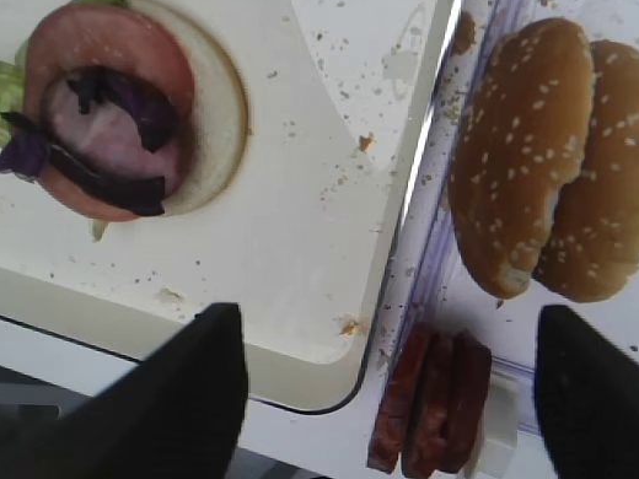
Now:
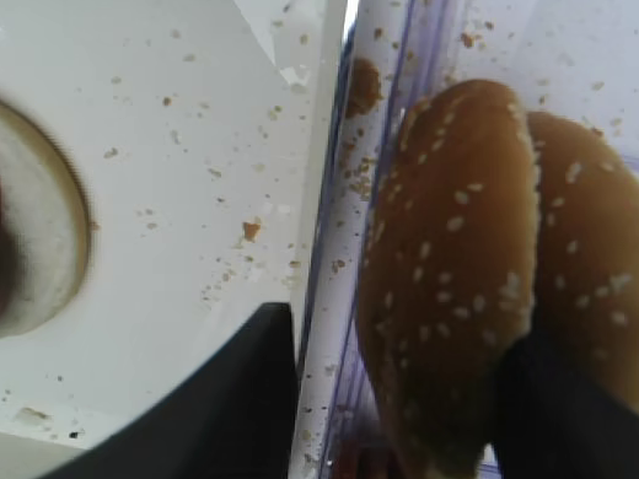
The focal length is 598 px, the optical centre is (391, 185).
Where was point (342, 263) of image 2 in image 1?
[429, 177]
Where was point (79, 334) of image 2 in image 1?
[220, 223]
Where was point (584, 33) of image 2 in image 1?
out of view
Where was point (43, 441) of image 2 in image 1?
[171, 320]
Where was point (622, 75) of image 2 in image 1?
out of view
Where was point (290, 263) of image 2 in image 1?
[390, 172]
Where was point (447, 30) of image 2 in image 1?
out of view
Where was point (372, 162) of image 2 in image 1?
[463, 94]
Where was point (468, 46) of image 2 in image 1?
[544, 5]
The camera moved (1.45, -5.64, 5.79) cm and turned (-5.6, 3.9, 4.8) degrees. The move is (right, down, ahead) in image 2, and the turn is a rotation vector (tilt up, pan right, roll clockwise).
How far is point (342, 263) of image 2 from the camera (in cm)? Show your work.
Same point in image 1: (429, 177)
Lens distortion: small
With the camera's turn undone = (429, 177) rotated by (5.6, -3.9, -4.8) degrees = (385, 117)
Shift in y = 117 − 263 = -146 px
Pixels from centre = 117 − 185 = -68 px
Depth = (focal length × move down − pixels from centre × move ahead) ÷ shift = (598 × (-5.64) − (-68) × 5.79) ÷ (-146) = (-3372.72 − (-393.72)) ÷ (-146) = -2979 ÷ (-146) = 20.4 cm
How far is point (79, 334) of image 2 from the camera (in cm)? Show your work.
Same point in image 1: (220, 223)
Lens distortion: small
With the camera's turn undone = (220, 223) rotated by (5.6, -3.9, -4.8) degrees = (177, 181)
Shift in y = 181 − 334 = -153 px
Pixels from centre = 181 − 185 = -4 px
Depth = (focal length × move down − pixels from centre × move ahead) ÷ shift = (598 × (-5.64) − (-4) × 5.79) ÷ (-153) = (-3372.72 − (-23.16)) ÷ (-153) = -3349.56 ÷ (-153) = 21.9 cm
